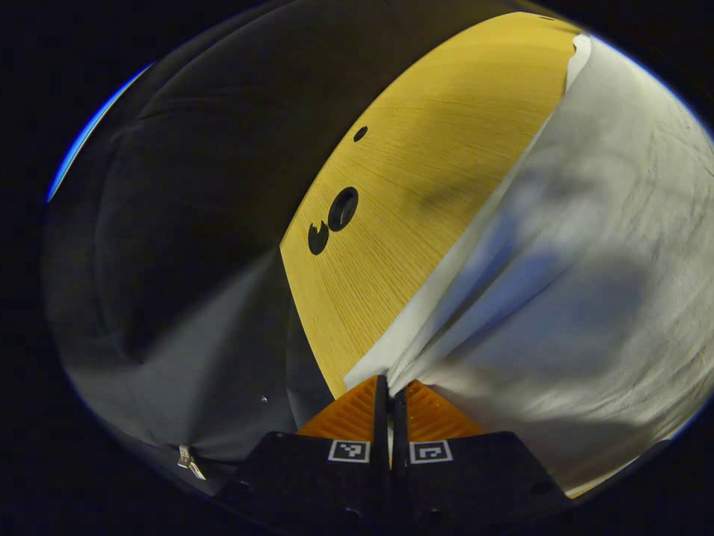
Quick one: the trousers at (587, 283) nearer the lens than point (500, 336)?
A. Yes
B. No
A

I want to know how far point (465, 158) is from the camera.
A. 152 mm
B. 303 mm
A

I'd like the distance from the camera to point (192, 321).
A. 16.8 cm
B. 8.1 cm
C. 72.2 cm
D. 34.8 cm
D

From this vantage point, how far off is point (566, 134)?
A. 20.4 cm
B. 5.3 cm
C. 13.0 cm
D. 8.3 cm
D

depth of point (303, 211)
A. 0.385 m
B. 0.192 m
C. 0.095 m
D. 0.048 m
A

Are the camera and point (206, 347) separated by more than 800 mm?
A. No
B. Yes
A

